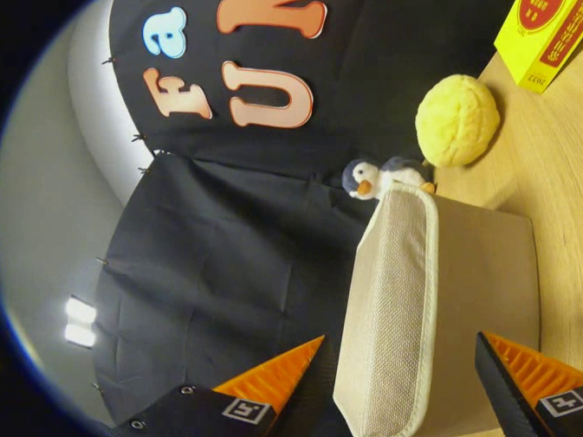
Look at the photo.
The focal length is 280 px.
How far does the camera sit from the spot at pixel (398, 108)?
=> Roughly 69.5 cm.
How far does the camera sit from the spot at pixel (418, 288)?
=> Roughly 17.9 cm.
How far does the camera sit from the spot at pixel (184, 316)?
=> Roughly 108.1 cm.
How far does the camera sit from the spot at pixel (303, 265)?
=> Roughly 111.4 cm.
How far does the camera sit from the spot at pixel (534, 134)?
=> Roughly 25.0 cm.
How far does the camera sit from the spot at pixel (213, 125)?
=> Roughly 103.5 cm.
